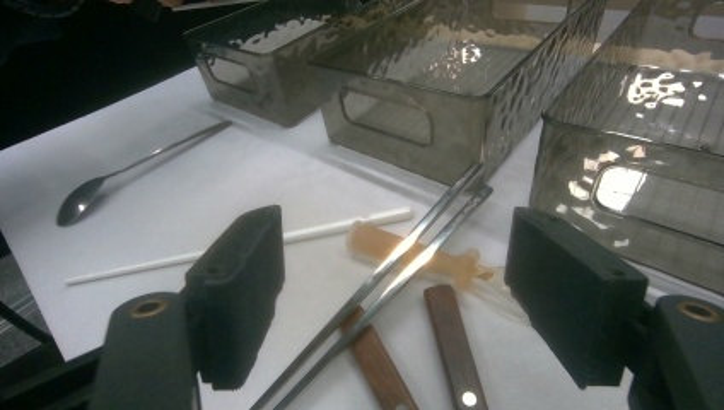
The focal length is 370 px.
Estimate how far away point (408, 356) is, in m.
0.19
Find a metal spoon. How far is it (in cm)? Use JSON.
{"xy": [75, 204], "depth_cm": 31.5}
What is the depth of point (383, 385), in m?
0.17
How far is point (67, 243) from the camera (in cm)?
29.4
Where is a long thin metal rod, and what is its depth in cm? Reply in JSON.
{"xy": [473, 171], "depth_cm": 24.8}
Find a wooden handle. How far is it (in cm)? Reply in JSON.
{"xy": [456, 354], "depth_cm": 17.5}
